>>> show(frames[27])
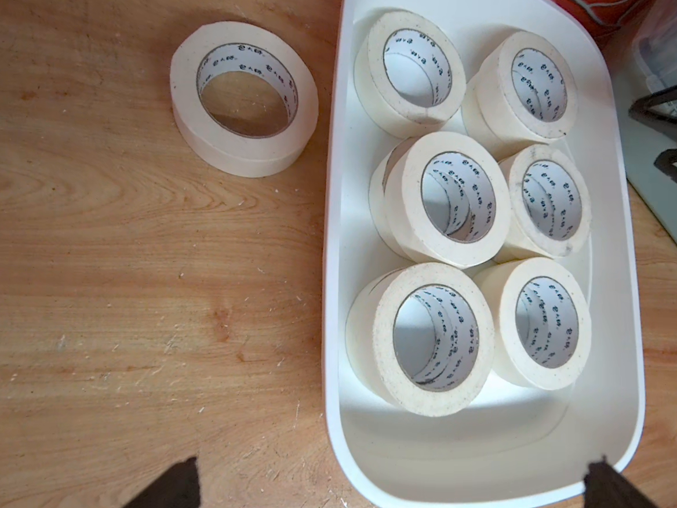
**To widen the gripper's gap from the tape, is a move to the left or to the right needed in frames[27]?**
right

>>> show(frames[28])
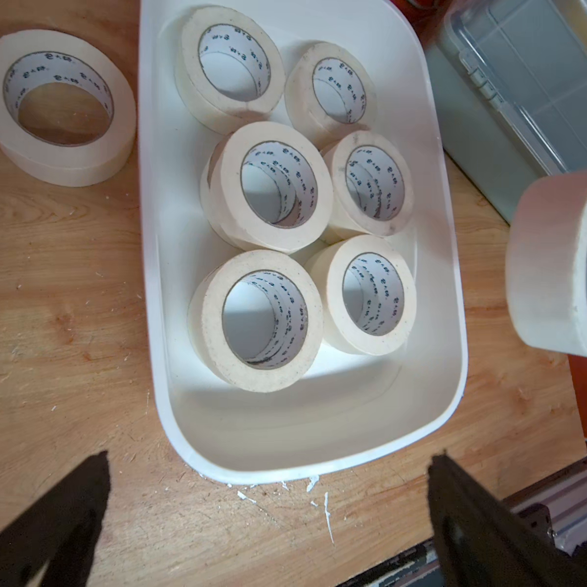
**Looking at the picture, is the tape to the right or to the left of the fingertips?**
left

